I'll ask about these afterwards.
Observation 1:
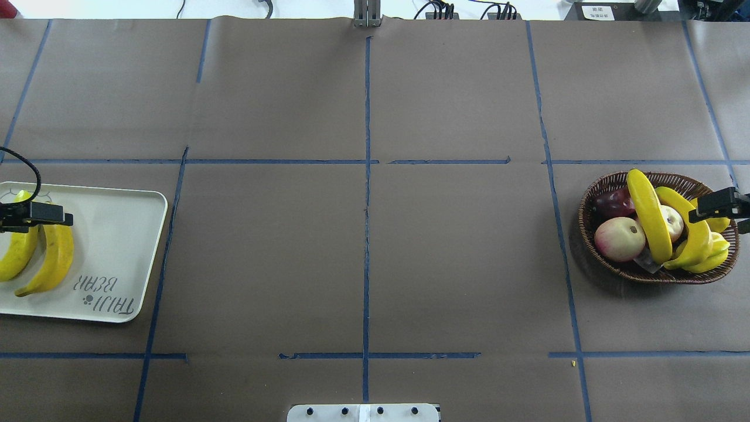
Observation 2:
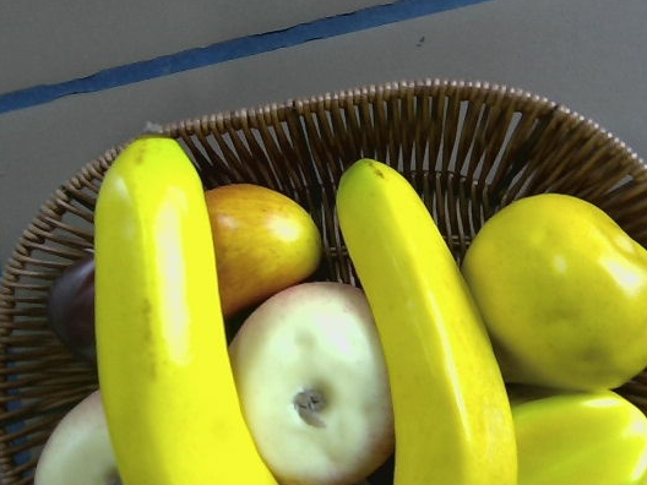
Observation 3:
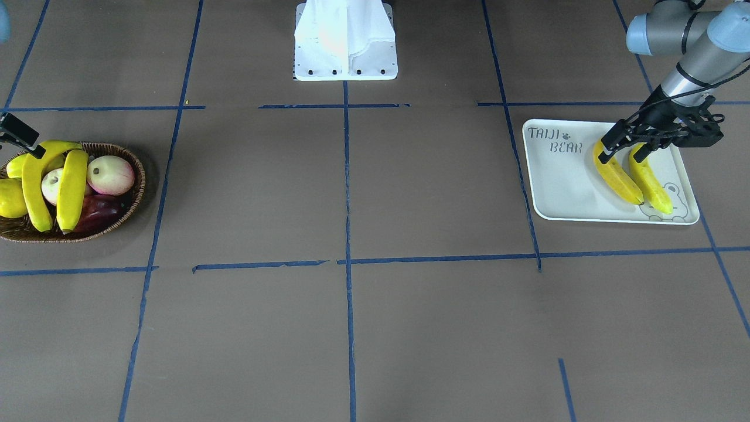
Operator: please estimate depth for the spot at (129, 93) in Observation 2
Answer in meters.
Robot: About 0.296 m.
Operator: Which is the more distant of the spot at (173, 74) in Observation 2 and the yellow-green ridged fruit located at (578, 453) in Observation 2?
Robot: The spot at (173, 74) in Observation 2.
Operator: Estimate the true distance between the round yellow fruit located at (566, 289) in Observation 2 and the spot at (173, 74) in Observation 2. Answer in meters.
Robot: About 0.216 m.
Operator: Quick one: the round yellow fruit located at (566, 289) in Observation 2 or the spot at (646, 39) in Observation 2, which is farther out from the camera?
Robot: The spot at (646, 39) in Observation 2.
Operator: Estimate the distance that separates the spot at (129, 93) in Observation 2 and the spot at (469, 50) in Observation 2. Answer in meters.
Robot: About 0.174 m.
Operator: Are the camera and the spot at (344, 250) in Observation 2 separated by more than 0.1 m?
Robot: Yep.
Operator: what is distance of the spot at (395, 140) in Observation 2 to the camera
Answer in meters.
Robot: About 0.250 m.
